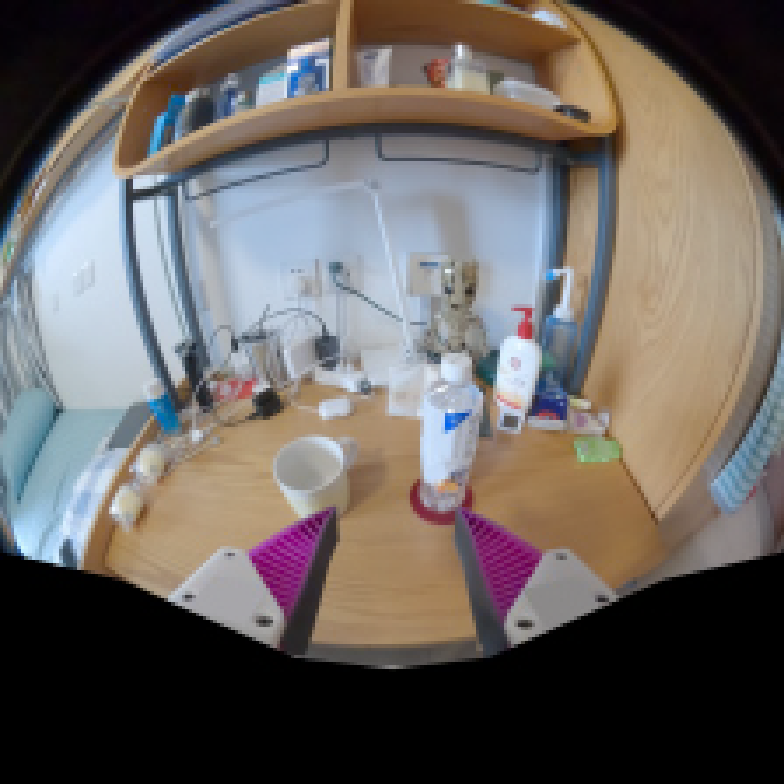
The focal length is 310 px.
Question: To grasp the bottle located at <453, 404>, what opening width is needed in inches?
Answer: 2.2

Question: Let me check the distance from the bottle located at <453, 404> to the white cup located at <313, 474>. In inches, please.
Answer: 8.8

